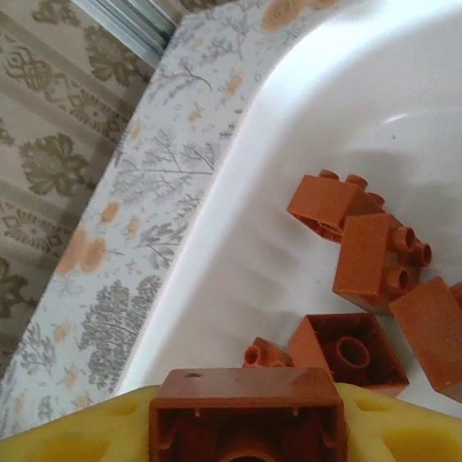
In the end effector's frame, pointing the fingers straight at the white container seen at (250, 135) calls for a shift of 0.004 meters right and 0.029 meters up.
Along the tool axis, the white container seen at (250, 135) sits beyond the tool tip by 0.127 meters.
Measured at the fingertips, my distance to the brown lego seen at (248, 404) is 0.021 meters.
